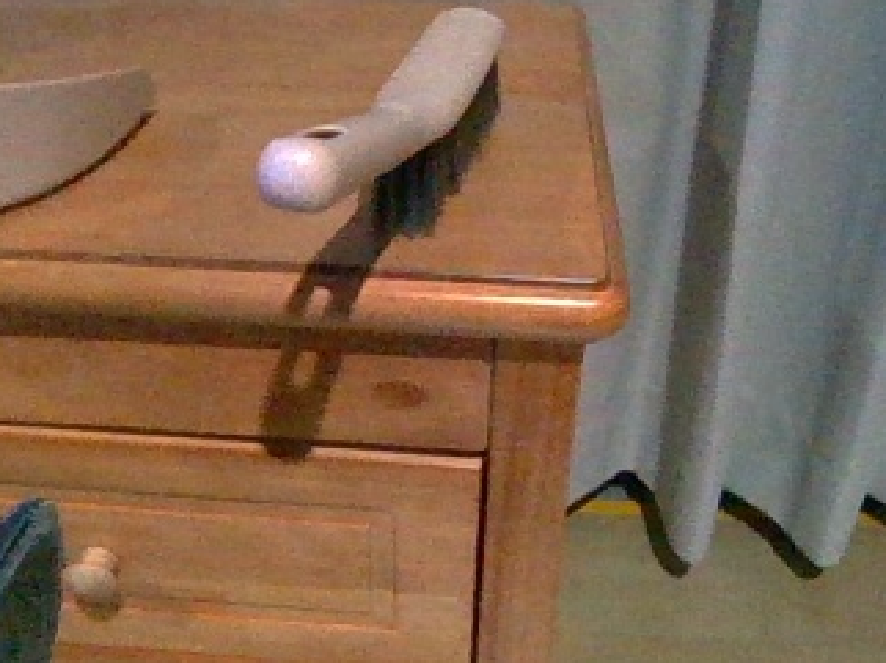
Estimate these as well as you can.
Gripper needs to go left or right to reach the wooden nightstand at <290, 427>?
Left.

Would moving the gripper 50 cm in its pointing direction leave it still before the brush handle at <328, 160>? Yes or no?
No.

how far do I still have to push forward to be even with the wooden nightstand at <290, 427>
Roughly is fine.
32 cm.

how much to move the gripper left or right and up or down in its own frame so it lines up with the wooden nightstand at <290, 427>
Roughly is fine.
6 cm left; 23 cm down.

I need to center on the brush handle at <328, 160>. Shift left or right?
Left.

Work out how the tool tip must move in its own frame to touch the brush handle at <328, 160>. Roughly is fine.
3 cm left; 5 cm down; 22 cm forward.

